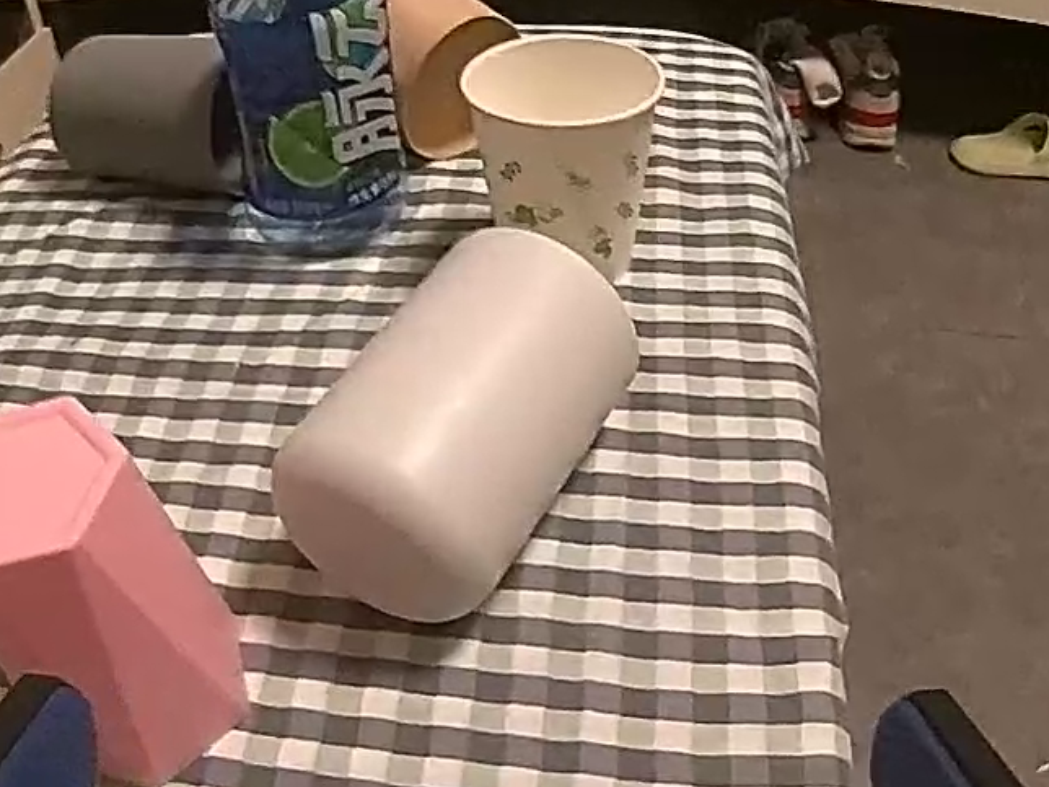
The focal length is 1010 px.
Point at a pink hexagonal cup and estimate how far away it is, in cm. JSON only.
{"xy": [83, 577], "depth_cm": 20.4}
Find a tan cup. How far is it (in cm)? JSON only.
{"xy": [434, 31], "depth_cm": 40.6}
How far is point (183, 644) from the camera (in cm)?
23.9
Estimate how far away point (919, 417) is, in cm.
102.1
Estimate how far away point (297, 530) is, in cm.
27.7
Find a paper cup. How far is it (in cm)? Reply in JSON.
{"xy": [564, 137], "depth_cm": 32.8}
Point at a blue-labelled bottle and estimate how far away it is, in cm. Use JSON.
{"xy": [320, 105], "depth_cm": 35.8}
